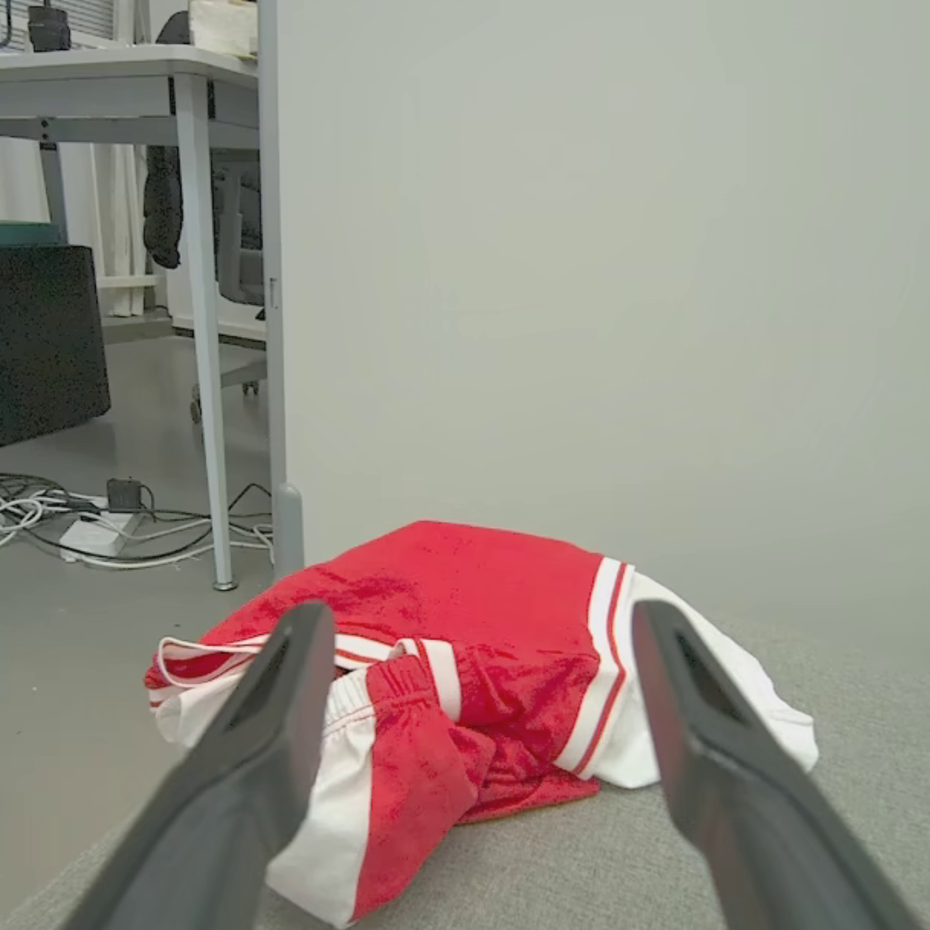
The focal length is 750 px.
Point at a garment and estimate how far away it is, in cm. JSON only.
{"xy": [469, 691], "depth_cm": 28.4}
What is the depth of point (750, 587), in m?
0.796
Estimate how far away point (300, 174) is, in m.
0.833
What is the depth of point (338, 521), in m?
0.986
